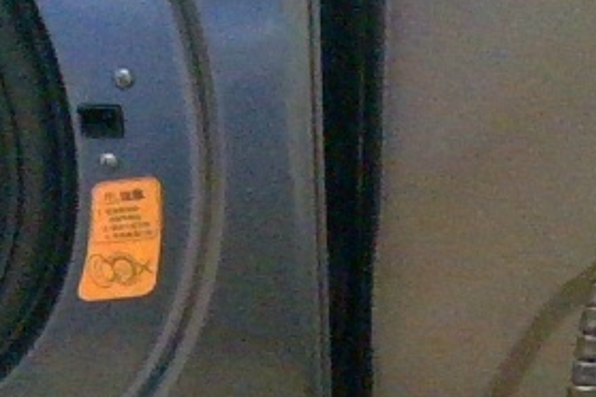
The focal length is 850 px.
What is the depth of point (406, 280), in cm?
40.9
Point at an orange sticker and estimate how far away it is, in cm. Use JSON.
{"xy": [120, 261], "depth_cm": 38.8}
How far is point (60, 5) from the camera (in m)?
0.330
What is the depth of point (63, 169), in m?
0.373
